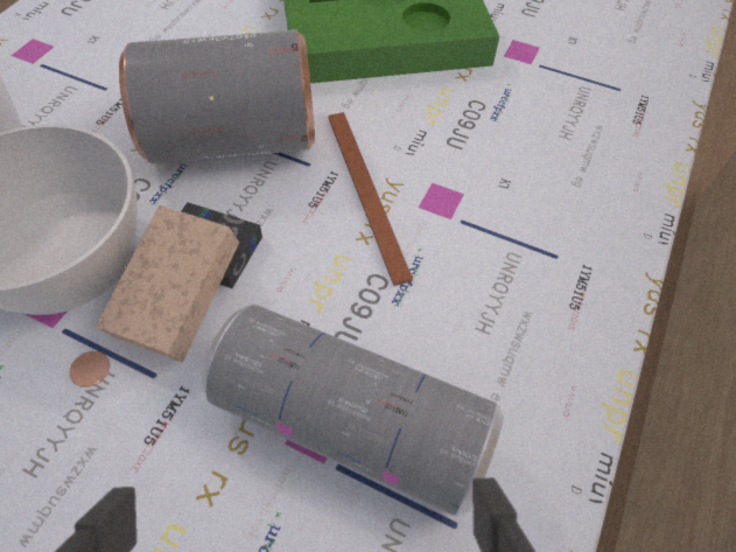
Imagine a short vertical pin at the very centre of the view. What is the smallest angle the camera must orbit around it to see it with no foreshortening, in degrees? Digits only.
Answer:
57
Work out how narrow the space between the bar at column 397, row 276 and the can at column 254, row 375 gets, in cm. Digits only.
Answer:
6.2
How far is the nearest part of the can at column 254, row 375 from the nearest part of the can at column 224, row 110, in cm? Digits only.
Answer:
11.9
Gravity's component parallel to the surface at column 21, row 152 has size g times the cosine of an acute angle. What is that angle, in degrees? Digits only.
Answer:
12
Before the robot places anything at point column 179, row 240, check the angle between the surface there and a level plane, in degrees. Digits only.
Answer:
13
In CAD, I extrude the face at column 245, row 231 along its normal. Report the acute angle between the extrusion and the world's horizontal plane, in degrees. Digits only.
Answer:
90
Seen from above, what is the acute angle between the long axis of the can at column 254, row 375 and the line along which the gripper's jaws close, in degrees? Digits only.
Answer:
26
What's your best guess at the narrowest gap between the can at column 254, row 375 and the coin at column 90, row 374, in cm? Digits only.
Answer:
6.4
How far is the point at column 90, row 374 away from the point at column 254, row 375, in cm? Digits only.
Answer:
10.9
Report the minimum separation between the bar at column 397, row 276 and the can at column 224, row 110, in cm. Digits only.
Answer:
1.3
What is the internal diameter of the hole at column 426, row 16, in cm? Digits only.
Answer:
3.6
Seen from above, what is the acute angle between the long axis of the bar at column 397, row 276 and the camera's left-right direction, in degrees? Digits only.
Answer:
73
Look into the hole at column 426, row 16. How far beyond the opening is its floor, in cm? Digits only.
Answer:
0.7
